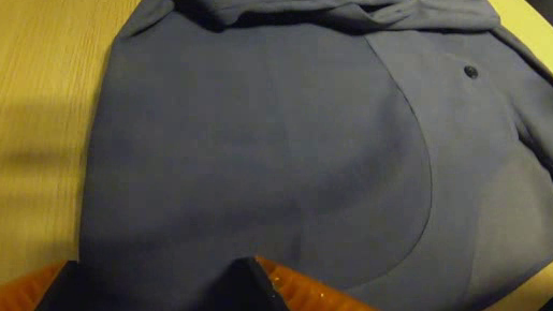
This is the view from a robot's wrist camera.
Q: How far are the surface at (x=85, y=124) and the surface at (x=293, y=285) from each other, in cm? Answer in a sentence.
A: Between the surface at (x=85, y=124) and the surface at (x=293, y=285), the distance is 14.6 cm.
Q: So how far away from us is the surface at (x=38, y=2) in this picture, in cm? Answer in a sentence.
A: The z-distance from the camera to the surface at (x=38, y=2) is 22.4 cm.
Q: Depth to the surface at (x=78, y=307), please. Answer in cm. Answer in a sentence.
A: From the lens, the surface at (x=78, y=307) is about 11.6 cm away.
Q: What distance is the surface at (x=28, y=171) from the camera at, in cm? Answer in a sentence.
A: The camera depth at the surface at (x=28, y=171) is 14.7 cm.
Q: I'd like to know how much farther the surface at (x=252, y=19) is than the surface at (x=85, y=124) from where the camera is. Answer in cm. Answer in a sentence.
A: Along the depth axis, the surface at (x=252, y=19) lies beyond the surface at (x=85, y=124) by 7.5 cm.
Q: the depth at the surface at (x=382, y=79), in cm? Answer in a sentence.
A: The surface at (x=382, y=79) has a depth from the camera of 23.8 cm.
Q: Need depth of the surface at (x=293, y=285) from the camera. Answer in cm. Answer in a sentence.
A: From the lens, the surface at (x=293, y=285) is about 12.8 cm away.
